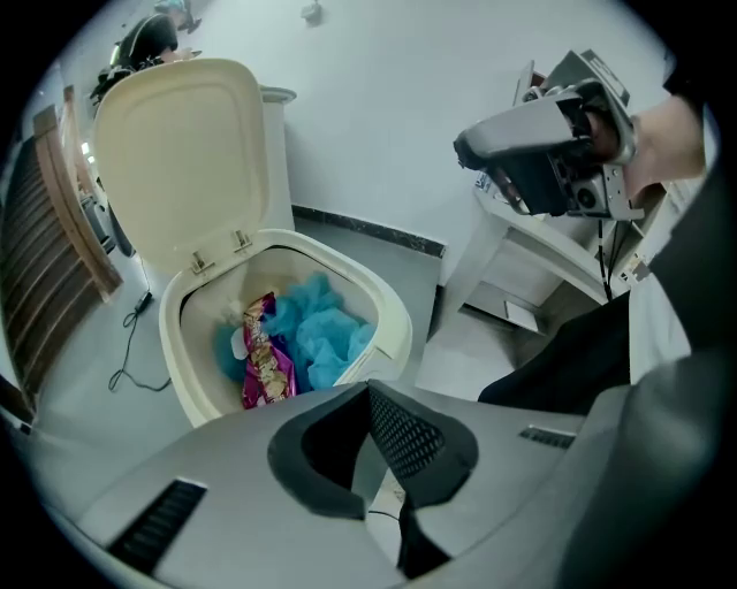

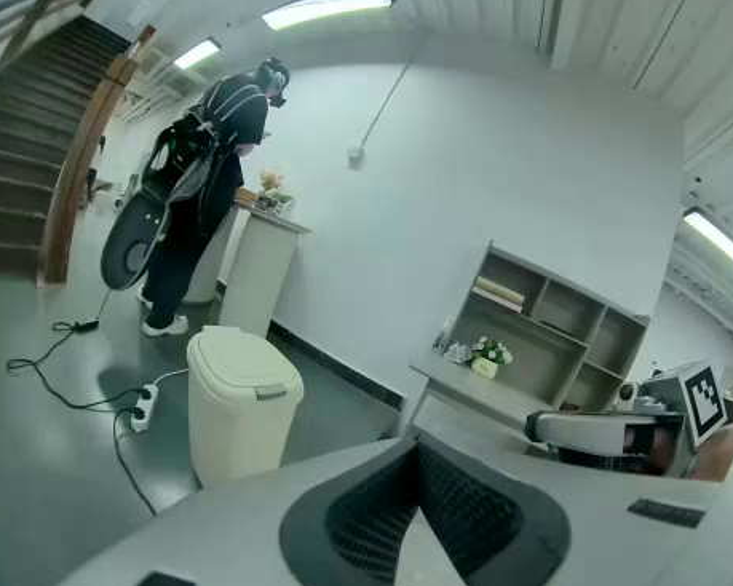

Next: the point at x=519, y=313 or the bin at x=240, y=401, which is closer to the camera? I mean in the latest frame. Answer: bin at x=240, y=401
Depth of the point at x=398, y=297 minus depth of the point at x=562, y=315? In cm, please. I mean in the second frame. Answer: 43.0
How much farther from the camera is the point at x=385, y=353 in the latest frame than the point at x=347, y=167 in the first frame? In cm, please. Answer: 53.7
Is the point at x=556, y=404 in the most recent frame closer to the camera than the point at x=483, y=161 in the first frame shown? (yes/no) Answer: No.
